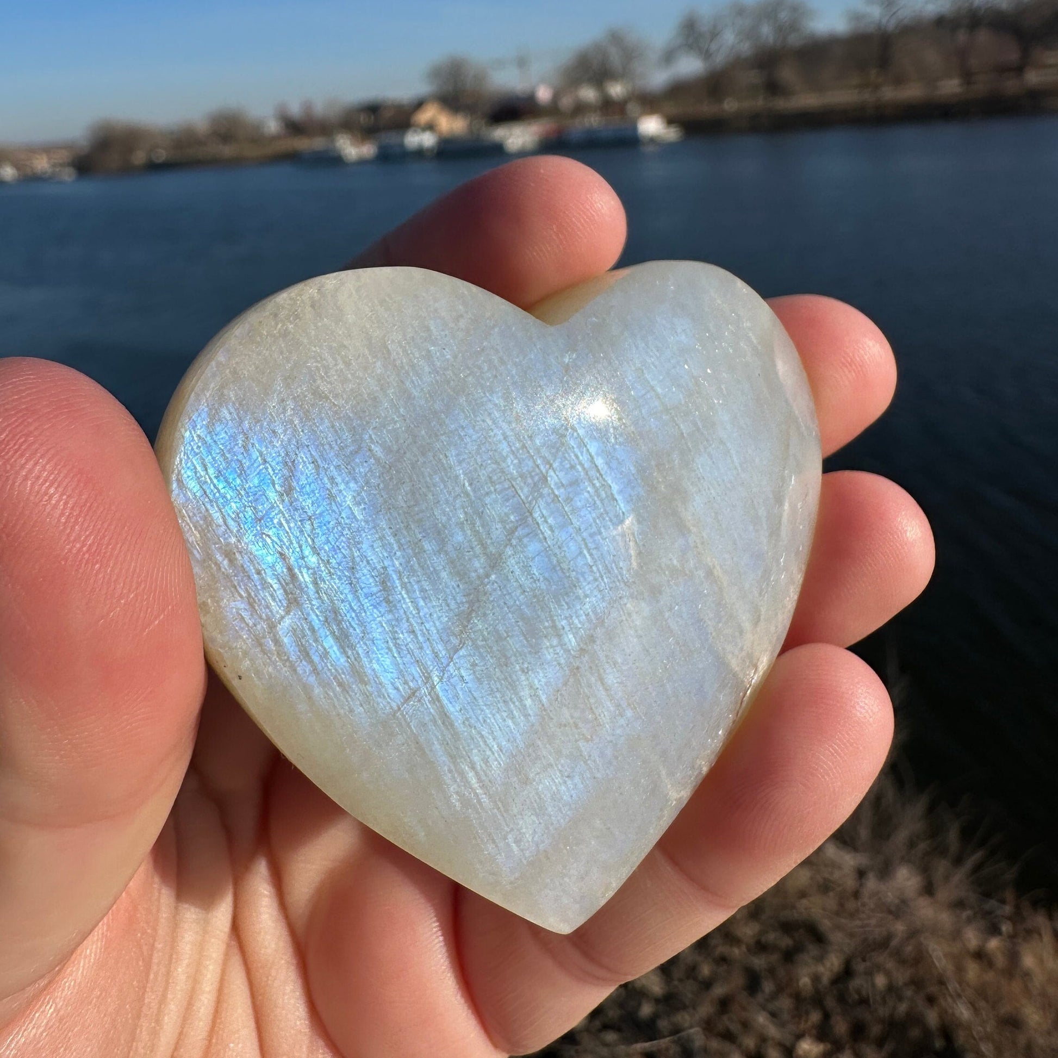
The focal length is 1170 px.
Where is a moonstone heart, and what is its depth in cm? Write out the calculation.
Pixel: (497, 552)
Opposite edges: (191, 372), (746, 701)
Apparent size = √((746 − 191)² + (701 − 372)²) = 645 px
Actual size ≈ 6.6 cm
Distance from the camera = focal length × actual size ÷ apparent size = 1170 × 6.6 ÷ 645 = 12.0 cm
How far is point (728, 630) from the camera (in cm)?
12.7
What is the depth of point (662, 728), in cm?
12.4
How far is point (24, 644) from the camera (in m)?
0.095
